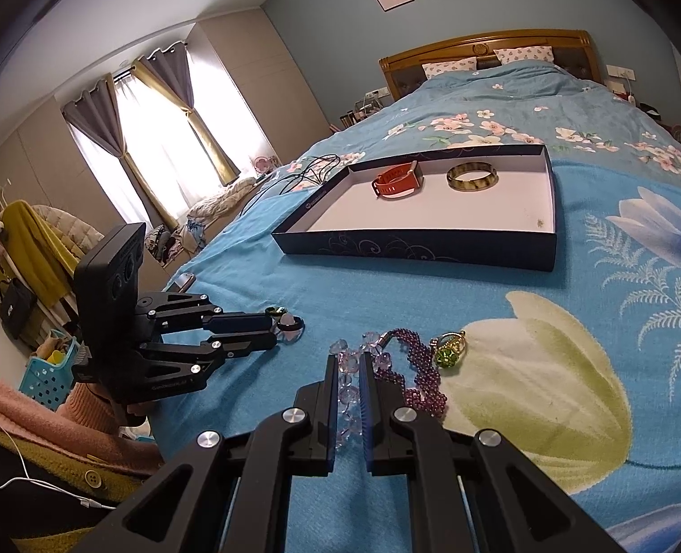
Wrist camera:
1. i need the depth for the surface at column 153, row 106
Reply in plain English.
From the viewpoint of this photo, the surface at column 153, row 106 is 1744mm away.
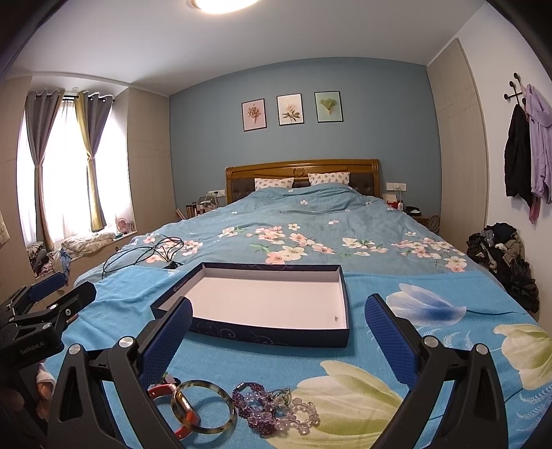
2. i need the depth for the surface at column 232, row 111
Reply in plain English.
From the viewpoint of this photo, the surface at column 232, row 111 is 2315mm away.
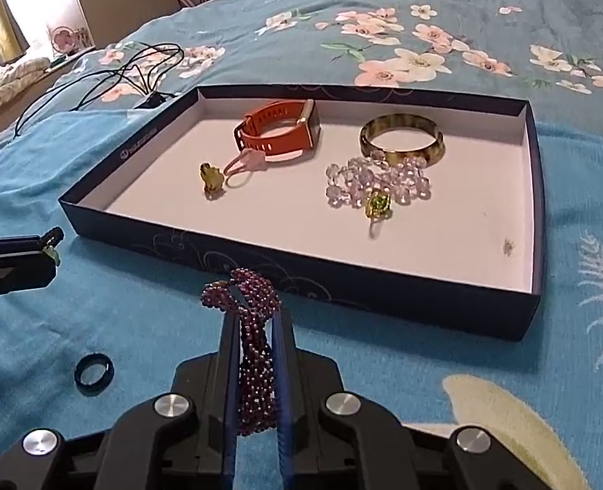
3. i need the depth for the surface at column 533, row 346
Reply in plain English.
From the viewpoint of this photo, the surface at column 533, row 346 is 169mm away.
